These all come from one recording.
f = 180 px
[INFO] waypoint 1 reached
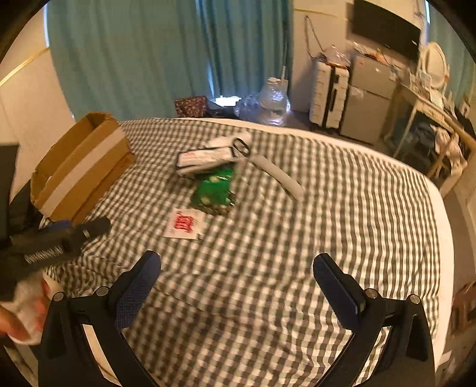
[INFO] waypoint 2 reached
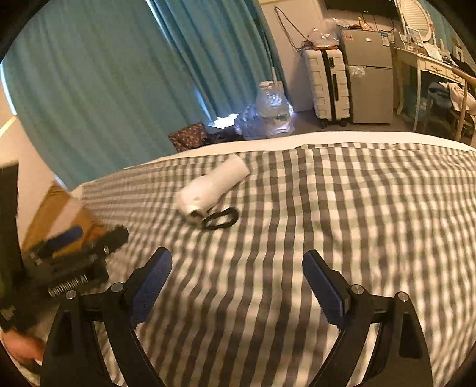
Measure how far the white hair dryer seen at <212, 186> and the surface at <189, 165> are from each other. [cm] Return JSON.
{"answer_cm": 8.3}
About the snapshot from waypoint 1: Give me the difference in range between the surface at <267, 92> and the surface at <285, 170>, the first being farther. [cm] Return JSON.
{"answer_cm": 93.9}
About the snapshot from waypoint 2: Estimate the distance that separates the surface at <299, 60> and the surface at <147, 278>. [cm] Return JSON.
{"answer_cm": 179.5}
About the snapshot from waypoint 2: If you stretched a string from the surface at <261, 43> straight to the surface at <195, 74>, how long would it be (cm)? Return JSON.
{"answer_cm": 75.2}
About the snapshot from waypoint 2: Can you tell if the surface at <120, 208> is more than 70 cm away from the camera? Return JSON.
{"answer": false}
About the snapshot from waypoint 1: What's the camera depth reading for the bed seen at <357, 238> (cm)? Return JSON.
{"answer_cm": 24.8}
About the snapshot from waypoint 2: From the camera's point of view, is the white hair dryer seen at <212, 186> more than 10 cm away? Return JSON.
{"answer": true}
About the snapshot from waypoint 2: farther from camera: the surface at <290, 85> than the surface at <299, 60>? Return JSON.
{"answer": true}
